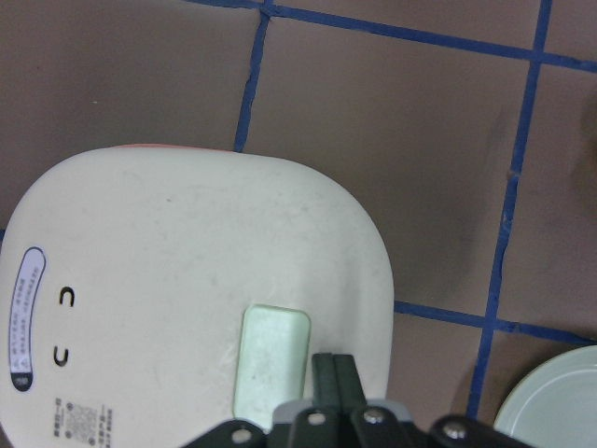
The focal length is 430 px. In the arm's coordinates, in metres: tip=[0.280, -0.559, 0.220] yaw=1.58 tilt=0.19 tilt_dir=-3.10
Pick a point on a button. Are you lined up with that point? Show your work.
Button: pixel (271, 359)
Spot straight below the gripper: (317, 308)
Gap right in the image ≈ -0.025 m
Gap up in the image ≈ 0.000 m
Image right, in the arm's axes = (cos(yaw), sin(yaw)) = (cos(1.58), sin(1.58)) = (-0.009, 1.000)
Image up, in the arm's axes = (-sin(yaw), cos(yaw)) = (-1.000, -0.009)
Move = gap right * image right + gap up * image up = -0.025 * (-0.009, 1.000) + 0.000 * (-1.000, -0.009) = (0.000, -0.025) m
Goal = tip + move = (0.280, -0.559) + (0.000, -0.025) = (0.280, -0.584) m
Distance to move = sqrt(0.000^2 + (-0.025)^2) = 0.025 m
Lined up (within 0.02 m)? 0.025 >= 0.02, so no
